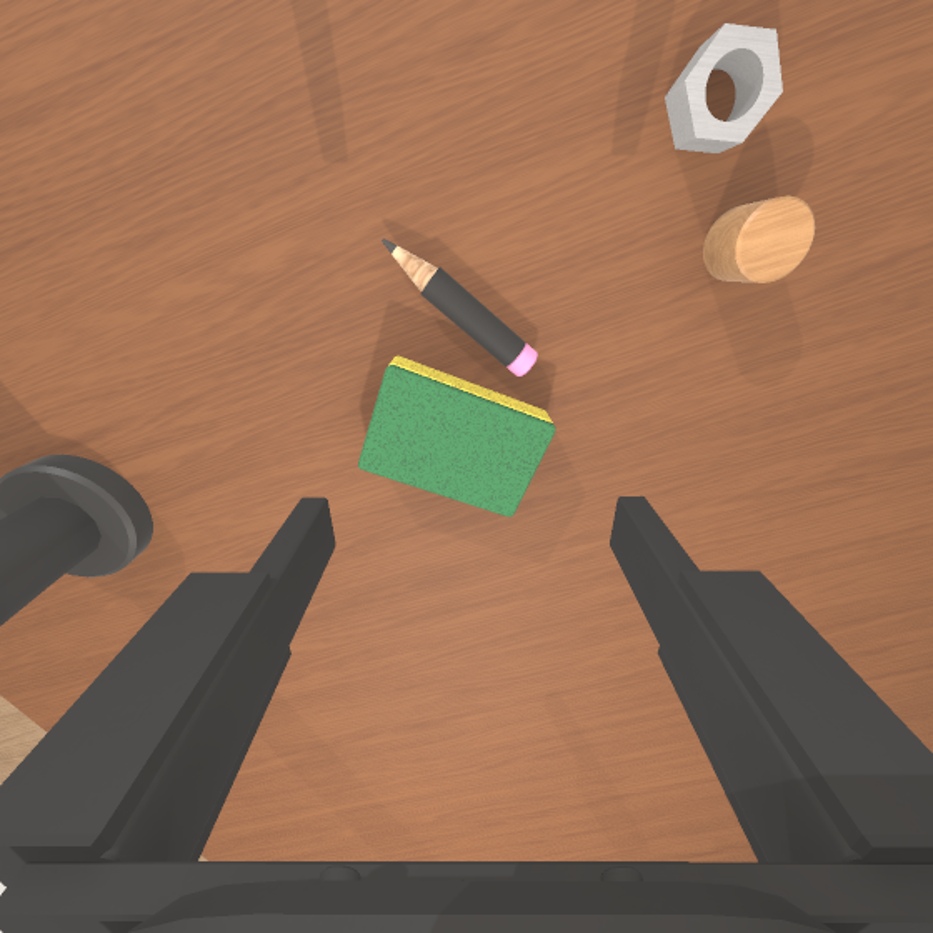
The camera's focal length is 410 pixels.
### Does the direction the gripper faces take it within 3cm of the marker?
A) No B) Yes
A) No

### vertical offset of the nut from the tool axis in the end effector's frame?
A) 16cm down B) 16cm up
B) 16cm up

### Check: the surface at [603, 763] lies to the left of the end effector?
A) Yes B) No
B) No

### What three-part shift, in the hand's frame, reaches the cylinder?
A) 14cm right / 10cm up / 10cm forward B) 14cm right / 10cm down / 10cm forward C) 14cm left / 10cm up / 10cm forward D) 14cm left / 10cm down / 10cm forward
A) 14cm right / 10cm up / 10cm forward

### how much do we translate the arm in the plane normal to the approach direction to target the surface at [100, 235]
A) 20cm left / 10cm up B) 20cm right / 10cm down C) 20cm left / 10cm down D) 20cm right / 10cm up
A) 20cm left / 10cm up

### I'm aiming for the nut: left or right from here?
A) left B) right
B) right

